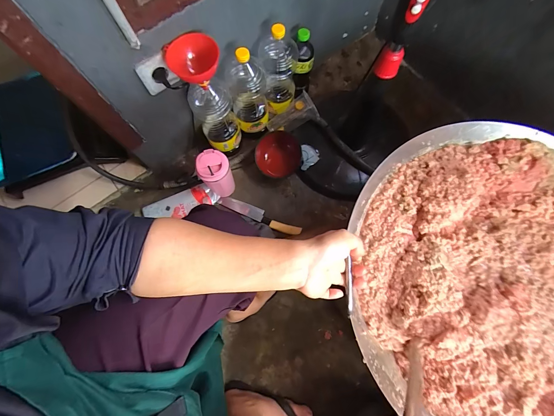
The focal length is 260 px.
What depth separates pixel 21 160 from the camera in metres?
0.741

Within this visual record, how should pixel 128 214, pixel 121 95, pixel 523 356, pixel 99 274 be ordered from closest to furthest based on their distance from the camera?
pixel 99 274 → pixel 128 214 → pixel 523 356 → pixel 121 95

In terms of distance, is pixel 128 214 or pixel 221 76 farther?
pixel 221 76

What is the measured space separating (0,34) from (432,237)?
765mm

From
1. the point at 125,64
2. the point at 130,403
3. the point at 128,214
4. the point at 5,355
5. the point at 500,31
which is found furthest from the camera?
the point at 500,31

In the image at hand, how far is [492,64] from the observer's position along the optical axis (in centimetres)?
71.8

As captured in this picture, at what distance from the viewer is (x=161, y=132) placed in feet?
2.479

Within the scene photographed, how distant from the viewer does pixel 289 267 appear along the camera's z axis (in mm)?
295

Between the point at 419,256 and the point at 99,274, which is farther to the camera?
the point at 419,256

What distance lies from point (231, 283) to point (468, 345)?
0.423 meters

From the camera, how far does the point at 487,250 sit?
19.29 inches

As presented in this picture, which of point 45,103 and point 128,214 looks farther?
point 45,103

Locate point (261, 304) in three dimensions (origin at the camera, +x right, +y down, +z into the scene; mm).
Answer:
(-39, 247, 678)

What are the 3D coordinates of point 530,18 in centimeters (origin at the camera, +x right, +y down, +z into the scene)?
(59.4, -44.5, 62.0)

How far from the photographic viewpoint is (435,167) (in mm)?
536

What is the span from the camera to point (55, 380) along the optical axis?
254 millimetres

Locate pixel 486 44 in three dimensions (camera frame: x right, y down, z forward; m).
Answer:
(0.570, -0.445, 0.719)

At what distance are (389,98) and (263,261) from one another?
0.872 meters

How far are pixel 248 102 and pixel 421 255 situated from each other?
2.058 feet

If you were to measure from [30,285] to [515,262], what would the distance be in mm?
701

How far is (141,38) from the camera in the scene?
518 mm

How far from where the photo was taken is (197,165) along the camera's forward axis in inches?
27.15

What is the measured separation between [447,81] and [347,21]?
1.221 ft
